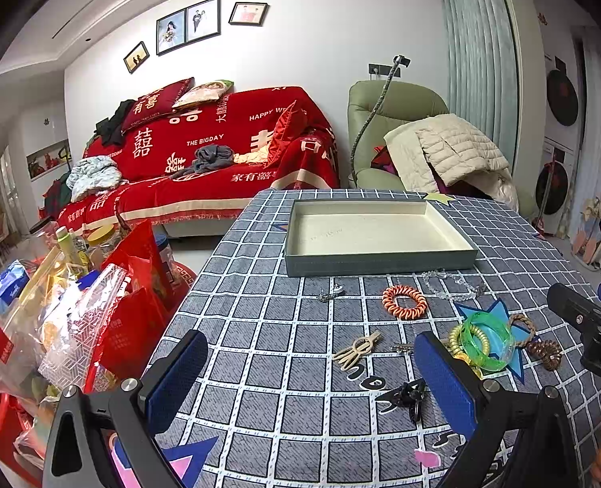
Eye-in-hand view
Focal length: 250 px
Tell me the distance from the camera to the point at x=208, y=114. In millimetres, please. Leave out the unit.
1604
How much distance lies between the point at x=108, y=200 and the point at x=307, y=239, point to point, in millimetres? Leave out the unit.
1673
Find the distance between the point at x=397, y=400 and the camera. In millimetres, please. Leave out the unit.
171
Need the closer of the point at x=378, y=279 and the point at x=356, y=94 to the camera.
point at x=378, y=279
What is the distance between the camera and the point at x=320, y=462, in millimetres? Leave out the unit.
131
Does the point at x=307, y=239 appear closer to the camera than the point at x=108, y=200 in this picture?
Yes
